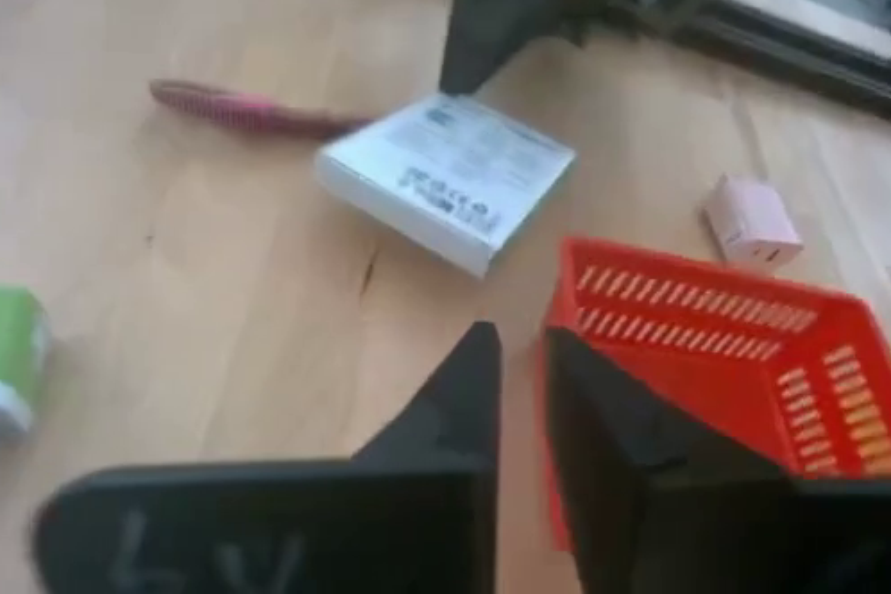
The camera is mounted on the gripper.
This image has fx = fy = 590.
If the two vertical halves of the frame changed places, would the red basket located at 757,349 be found to the left of the centre line?
A) yes
B) no
Answer: A
To centre the red basket located at 757,349 in a zoomed-in view, which direction should the view window pan, left or right?
A) right
B) left
Answer: A
